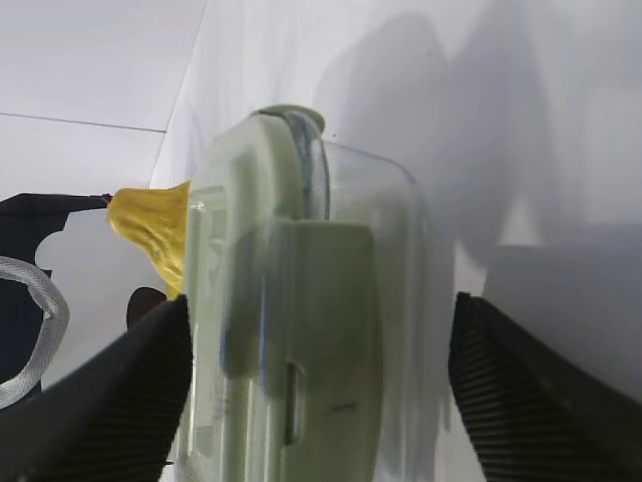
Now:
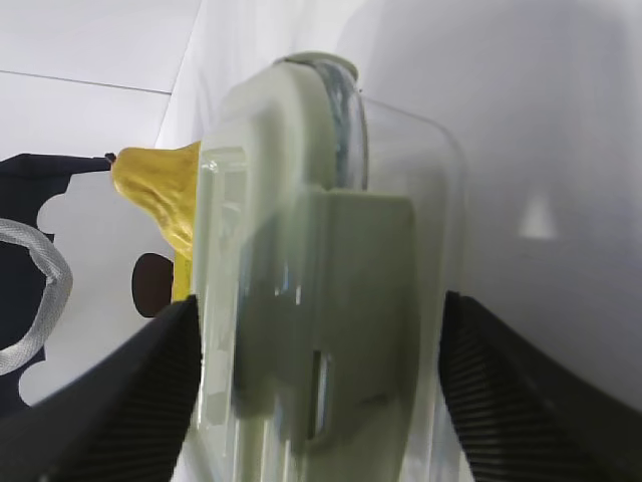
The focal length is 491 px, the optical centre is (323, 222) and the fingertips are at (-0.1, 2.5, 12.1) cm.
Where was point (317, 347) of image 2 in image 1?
[290, 360]
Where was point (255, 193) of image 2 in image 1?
[234, 227]
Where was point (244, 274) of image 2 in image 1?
[227, 301]
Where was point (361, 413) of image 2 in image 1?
[332, 420]
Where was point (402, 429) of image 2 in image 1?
[372, 435]
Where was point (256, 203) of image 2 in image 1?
[235, 235]
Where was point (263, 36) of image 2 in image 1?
[249, 83]
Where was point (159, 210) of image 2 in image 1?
[152, 246]
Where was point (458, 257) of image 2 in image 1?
[421, 281]
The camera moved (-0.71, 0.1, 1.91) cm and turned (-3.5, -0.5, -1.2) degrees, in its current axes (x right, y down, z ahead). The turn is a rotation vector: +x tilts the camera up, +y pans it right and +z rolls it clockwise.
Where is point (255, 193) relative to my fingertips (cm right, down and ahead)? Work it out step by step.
In image 1: (234, 227)
Lens distortion: small
Without the rotation = (234, 227) rotated by (3.5, 0.5, 1.2) degrees = (239, 195)
Parallax in x = 239 - 255 = -16 px
Pixels from centre = 239 - 323 = -84 px
Depth = (focal length * move right - pixels from centre * move ahead) / parallax = (491 * (-0.71) - (-84) * 1.91) / (-16) = (-348.61 - (-160.44)) / (-16) = -188.17 / (-16) = 11.8 cm
Right of the camera = (x - centre x) * depth / focal length = (255 - 323) * 11.8 / 491 = -1.6 cm
Down from the camera = (y - centre y) * depth / focal length = (193 - 222) * 11.8 / 491 = -0.7 cm
Offset = (right, down, depth) - fingertips = (-1.6, -0.7, 11.8) - (-0.1, 2.5, 12.1) = (-1.5, -3.2, -0.3) cm
If I closed now, would that point be between the fingertips? no
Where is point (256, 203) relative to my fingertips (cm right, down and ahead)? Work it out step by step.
In image 1: (235, 235)
Lens distortion: small
Without the rotation = (235, 235) rotated by (3.5, 0.5, 1.2) degrees = (239, 203)
Parallax in x = 239 - 256 = -17 px
Pixels from centre = 239 - 323 = -84 px
Depth = (focal length * move right - pixels from centre * move ahead) / parallax = (491 * (-0.71) - (-84) * 1.91) / (-17) = (-348.61 - (-160.44)) / (-17) = -188.17 / (-17) = 11.1 cm
Right of the camera = (x - centre x) * depth / focal length = (256 - 323) * 11.1 / 491 = -1.5 cm
Down from the camera = (y - centre y) * depth / focal length = (203 - 222) * 11.1 / 491 = -0.4 cm
Offset = (right, down, depth) - fingertips = (-1.5, -0.4, 11.1) - (-0.1, 2.5, 12.1) = (-1.4, -2.9, -1.0) cm
If I closed now, would that point be between the fingertips? no
